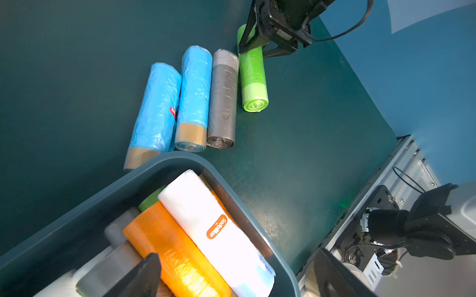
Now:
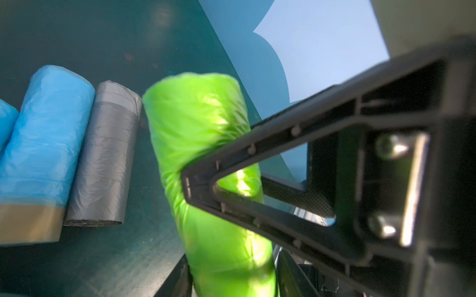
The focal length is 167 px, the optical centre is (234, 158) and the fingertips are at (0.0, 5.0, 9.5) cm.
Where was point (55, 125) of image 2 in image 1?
[198, 82]
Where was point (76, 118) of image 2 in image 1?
[206, 77]
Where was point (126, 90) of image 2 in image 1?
[229, 53]
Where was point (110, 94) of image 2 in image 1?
[221, 59]
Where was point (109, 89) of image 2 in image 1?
[220, 55]
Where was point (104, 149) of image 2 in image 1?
[221, 95]
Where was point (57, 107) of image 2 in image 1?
[198, 71]
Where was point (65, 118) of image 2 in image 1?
[202, 77]
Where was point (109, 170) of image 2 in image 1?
[225, 109]
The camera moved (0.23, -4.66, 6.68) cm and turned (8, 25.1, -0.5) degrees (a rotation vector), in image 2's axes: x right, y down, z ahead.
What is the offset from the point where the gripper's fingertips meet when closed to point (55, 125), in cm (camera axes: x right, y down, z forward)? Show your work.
Match in image 1: (198, 82)
Lens distortion: small
With the camera's turn undone = (198, 82) rotated by (-8, -25.1, 0.5) degrees = (113, 95)
Parallax in x = 113 − 55 = 58 px
Pixels from centre = 113 − 234 = -121 px
Depth = (focal length × move right − pixels from centre × move ahead) / parallax = (167 × 0.23 − (-121) × 6.68) / 58 = (38.41 − (-808.28)) / 58 = 846.69 / 58 = 14.6 cm
Right of the camera ≈ -15.8 cm
Down from the camera ≈ -2.8 cm
Offset = (right, down, depth) − fingertips = (-15.8, -2.8, 14.6) − (0.0, 5.0, 9.5) = (-15.8, -7.8, 5.1) cm
Between the fingers? no
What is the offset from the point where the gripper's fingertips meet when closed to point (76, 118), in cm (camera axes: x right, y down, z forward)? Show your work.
Match in image 1: (206, 77)
Lens distortion: small
With the camera's turn undone = (206, 77) rotated by (-8, -25.1, 0.5) degrees = (124, 92)
Parallax in x = 124 − 76 = 48 px
Pixels from centre = 124 − 234 = -110 px
Depth = (focal length × move right − pixels from centre × move ahead) / parallax = (167 × 0.23 − (-110) × 6.68) / 48 = (38.41 − (-734.8)) / 48 = 773.21 / 48 = 16.1 cm
Right of the camera ≈ -15.3 cm
Down from the camera ≈ -3.7 cm
Offset = (right, down, depth) − fingertips = (-15.3, -3.7, 16.1) − (0.0, 5.0, 9.5) = (-15.3, -8.7, 6.6) cm
Between the fingers? no
